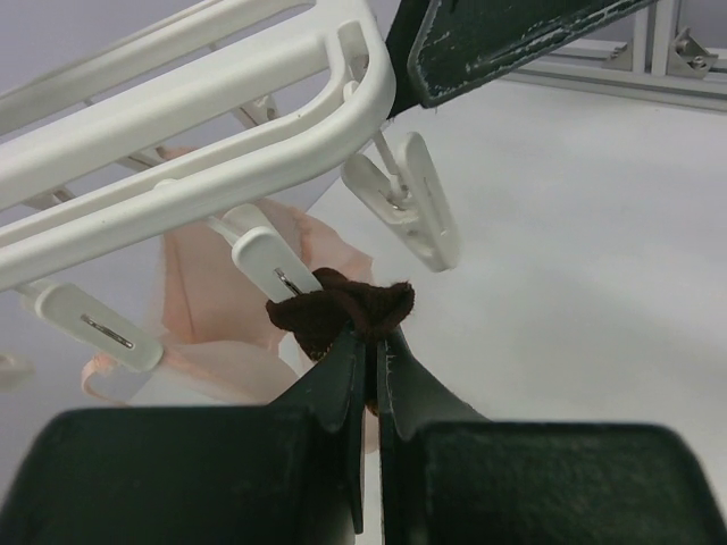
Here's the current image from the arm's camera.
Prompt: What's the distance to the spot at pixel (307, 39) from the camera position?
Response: It's 144 mm away.

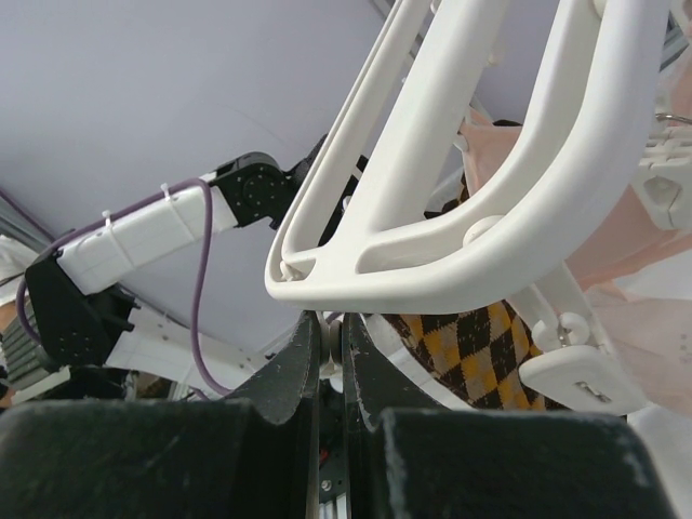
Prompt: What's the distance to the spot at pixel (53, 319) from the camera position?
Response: It's 421 mm away.

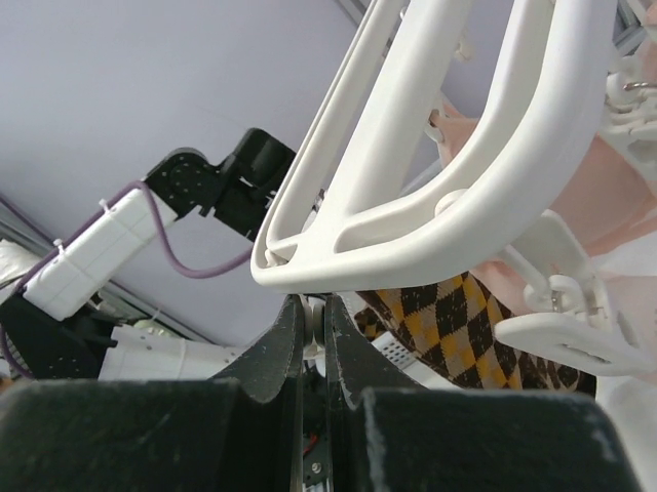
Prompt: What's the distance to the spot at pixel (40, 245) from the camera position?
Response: It's 753 mm away.

